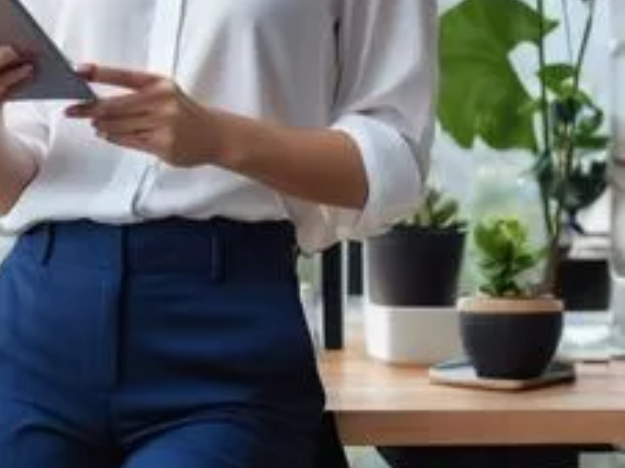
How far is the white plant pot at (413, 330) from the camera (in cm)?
317.2
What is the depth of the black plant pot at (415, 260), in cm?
324.4
